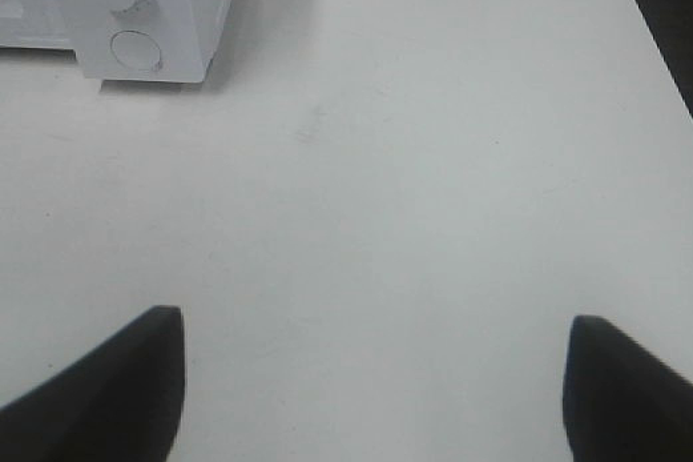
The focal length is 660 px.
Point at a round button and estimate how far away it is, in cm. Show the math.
Position in the image: (136, 49)
Opposite edges: (112, 51), (160, 51)
Size in pixels = 160 - 112 = 48 px
Actual size: about 3.5 cm
Distance from the camera = focal length * actual size / size in pixels = 660 * 3.5 / 48 = 48.1 cm
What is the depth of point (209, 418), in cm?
35.9
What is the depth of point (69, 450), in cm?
7.5
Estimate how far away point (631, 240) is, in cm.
45.6
